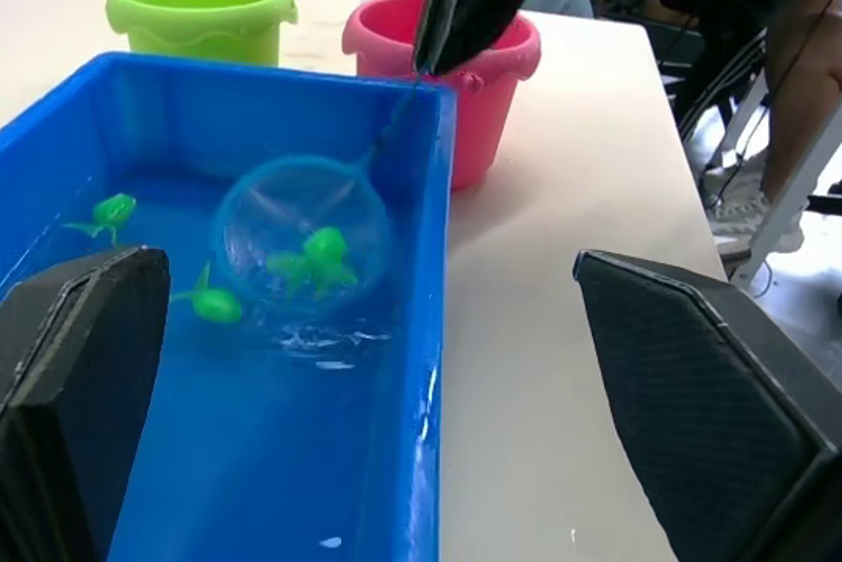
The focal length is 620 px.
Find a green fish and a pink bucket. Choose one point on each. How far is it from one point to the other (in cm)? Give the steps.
Green fish: at (113, 213), depth ≈ 30.4 cm
Pink bucket: at (377, 50), depth ≈ 30.2 cm
Difference in the image plane ≈ 15.3 cm
Depth difference = 30.4 − 30.2 = 0.2 cm
Distance = √(difference in the image plane² + depth difference²) = √(15.3² + 0.2²) = 15.3 cm
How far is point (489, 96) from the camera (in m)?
0.301
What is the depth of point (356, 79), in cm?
28.9
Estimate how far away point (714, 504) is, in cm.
6.7
